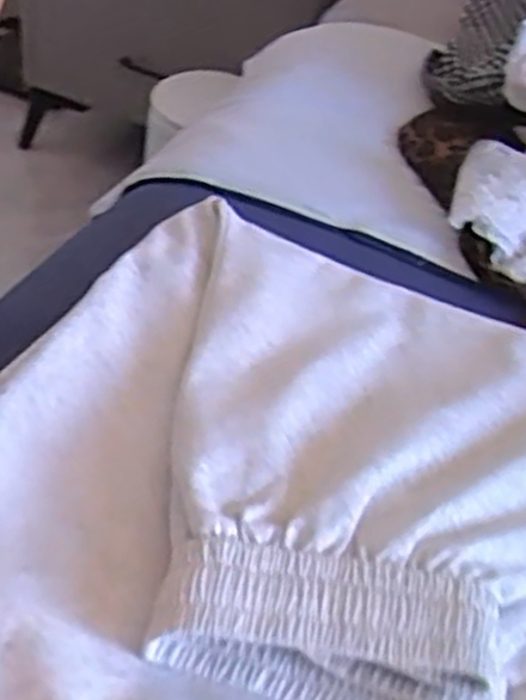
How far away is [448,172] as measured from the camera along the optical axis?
675mm

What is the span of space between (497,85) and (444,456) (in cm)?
38.8

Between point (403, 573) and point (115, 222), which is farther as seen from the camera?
point (115, 222)

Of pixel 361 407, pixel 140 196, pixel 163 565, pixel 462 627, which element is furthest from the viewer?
pixel 140 196

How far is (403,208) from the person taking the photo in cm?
67.5

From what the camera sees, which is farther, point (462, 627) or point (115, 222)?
point (115, 222)

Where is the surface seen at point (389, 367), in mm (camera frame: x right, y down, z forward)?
(74, 10, 525)

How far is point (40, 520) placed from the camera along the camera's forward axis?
42.8cm

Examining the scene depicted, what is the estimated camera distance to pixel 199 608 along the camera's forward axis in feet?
1.212

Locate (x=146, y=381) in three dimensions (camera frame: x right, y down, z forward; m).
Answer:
(-0.064, 0.017, 0.501)

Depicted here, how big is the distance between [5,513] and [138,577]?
0.227ft

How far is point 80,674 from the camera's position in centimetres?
36.3

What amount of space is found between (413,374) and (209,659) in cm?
21.1

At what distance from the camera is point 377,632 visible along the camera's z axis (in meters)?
0.367

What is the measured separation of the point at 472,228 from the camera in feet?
2.007

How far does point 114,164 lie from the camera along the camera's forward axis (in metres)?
1.361

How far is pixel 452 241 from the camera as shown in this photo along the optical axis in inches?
25.04

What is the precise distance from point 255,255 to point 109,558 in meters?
0.214

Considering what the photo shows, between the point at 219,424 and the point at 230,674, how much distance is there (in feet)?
0.388

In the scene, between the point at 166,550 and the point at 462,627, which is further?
the point at 166,550

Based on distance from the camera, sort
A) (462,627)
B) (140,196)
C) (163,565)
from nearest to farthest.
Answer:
(462,627), (163,565), (140,196)

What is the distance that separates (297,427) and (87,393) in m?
0.114

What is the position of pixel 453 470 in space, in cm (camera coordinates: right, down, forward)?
(9.3, 5.9, 43.6)
